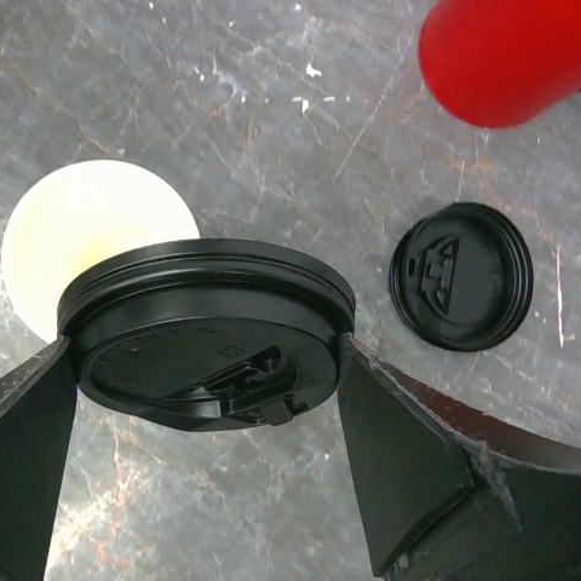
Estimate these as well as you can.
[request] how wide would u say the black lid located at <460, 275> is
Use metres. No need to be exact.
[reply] roughly 0.09 metres
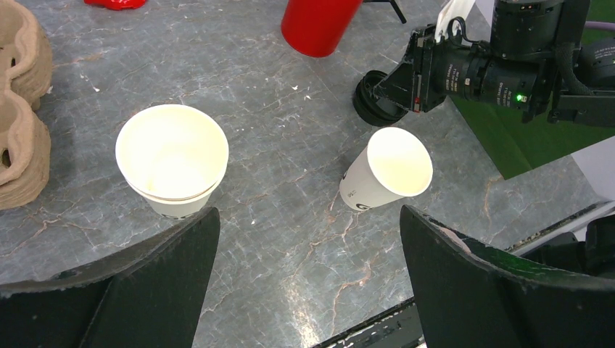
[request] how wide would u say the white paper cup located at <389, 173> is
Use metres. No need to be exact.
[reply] roughly 0.11 metres
